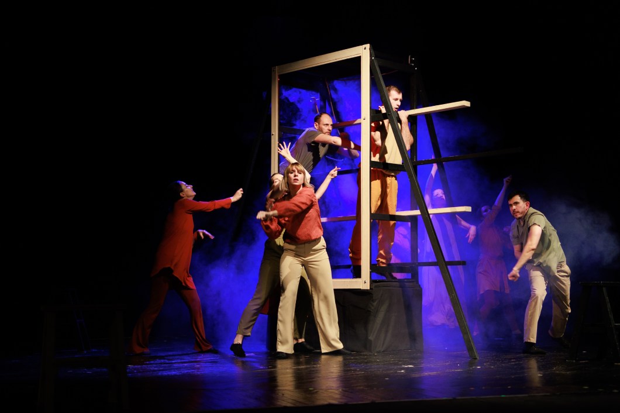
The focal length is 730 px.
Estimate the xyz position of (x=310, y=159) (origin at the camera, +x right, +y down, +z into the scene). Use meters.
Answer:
(0.01, -0.47, 7.27)

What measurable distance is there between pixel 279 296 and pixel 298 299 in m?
0.19

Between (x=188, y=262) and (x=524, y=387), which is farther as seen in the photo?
(x=188, y=262)

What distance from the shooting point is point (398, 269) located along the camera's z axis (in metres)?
6.95

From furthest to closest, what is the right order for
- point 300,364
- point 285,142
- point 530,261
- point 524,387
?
point 285,142, point 530,261, point 300,364, point 524,387

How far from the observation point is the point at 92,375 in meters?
5.25

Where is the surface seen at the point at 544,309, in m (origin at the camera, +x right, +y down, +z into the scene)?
(2.75, 1.21, 8.54)

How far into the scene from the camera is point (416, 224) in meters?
7.33

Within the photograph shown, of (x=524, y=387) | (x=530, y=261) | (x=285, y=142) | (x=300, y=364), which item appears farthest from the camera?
(x=285, y=142)

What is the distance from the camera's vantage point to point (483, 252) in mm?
8453

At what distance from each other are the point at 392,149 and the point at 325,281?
5.09 ft

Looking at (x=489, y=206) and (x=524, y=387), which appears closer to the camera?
(x=524, y=387)

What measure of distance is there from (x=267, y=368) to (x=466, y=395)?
190cm

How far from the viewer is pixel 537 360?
19.1 ft

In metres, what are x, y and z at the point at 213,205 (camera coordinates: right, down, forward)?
(-0.95, -0.01, 7.19)

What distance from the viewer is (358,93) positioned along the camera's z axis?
795 cm

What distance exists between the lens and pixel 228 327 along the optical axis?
847cm

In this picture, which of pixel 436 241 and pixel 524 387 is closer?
pixel 524 387

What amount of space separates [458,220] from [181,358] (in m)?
3.78

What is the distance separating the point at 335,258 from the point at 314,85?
1.99 m

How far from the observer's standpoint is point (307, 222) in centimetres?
642

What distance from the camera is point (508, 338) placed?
8336 mm

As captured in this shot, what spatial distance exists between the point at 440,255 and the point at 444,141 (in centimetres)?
297
